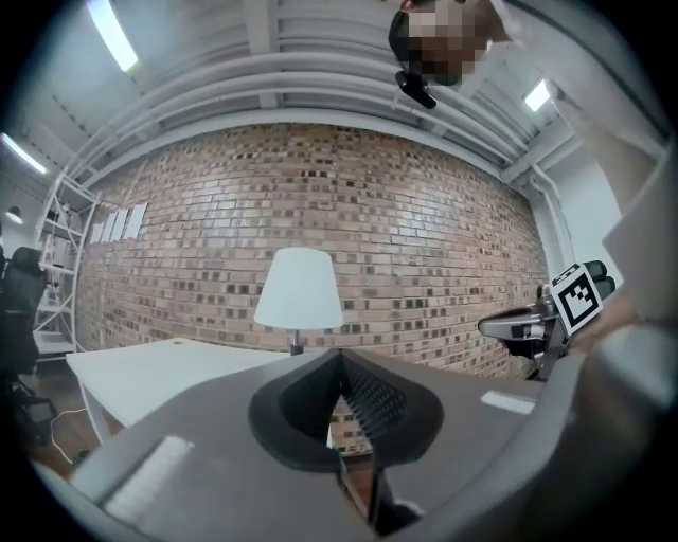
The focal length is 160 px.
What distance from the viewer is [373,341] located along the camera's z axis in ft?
2.506

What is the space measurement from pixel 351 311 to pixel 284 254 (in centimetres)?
53.2

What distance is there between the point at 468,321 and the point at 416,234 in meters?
0.681

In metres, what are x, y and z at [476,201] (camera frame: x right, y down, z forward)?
(1.231, -0.612, 1.104)

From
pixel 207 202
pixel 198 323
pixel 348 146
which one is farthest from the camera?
pixel 348 146

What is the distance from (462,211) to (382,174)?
70.6cm

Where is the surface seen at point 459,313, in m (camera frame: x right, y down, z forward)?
(0.770, 0.283, 0.860)

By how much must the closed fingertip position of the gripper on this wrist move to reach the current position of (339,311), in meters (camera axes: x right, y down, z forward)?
(-0.006, 0.046, 0.257)

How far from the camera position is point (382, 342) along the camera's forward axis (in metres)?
0.768

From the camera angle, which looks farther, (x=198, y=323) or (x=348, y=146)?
(x=348, y=146)

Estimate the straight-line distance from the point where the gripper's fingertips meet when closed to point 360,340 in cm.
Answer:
72.1

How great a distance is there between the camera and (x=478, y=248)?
0.993m

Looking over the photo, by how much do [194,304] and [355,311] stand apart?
2.836 feet

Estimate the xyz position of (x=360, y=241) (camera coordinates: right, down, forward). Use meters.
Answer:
(0.121, -0.153, 0.859)

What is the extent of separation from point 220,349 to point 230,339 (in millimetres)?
80

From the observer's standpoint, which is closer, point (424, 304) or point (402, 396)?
point (402, 396)

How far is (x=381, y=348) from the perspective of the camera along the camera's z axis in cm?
76.1

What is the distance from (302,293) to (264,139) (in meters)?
1.306

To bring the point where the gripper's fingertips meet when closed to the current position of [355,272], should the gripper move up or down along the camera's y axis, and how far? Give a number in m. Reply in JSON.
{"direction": "up", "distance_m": 0.039}

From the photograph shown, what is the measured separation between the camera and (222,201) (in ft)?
2.636

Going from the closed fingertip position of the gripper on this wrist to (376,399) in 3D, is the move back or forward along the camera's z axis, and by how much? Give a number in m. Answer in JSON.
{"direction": "back", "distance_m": 0.044}

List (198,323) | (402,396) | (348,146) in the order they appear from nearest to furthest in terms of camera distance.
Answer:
(402,396), (198,323), (348,146)

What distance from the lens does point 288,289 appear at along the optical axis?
12.21 inches

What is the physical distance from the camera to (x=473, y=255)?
0.968m

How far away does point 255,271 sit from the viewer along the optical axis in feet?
2.482

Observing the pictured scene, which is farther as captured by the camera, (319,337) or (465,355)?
(465,355)

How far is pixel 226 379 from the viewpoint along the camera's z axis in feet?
0.185
